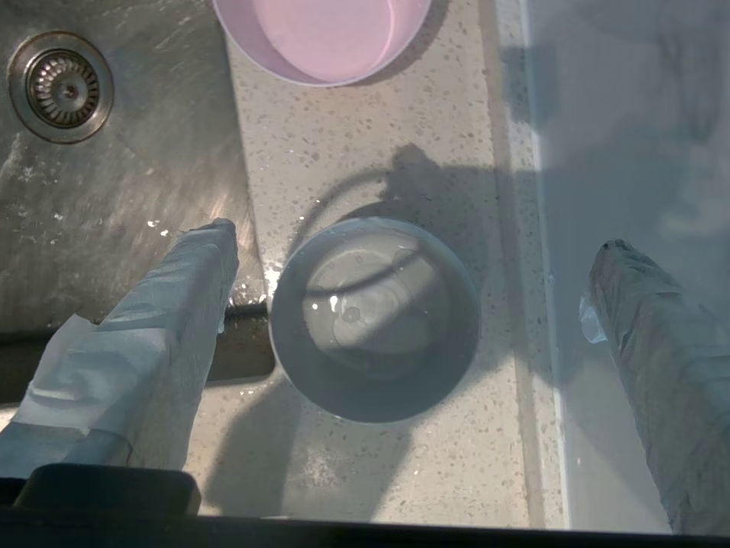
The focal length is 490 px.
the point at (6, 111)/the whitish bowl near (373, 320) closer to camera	whitish bowl near (373, 320)
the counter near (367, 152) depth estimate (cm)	31.0
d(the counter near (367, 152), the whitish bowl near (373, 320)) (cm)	10.7
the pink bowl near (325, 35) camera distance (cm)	30.1
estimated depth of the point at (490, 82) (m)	0.291
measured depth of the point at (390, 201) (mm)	313
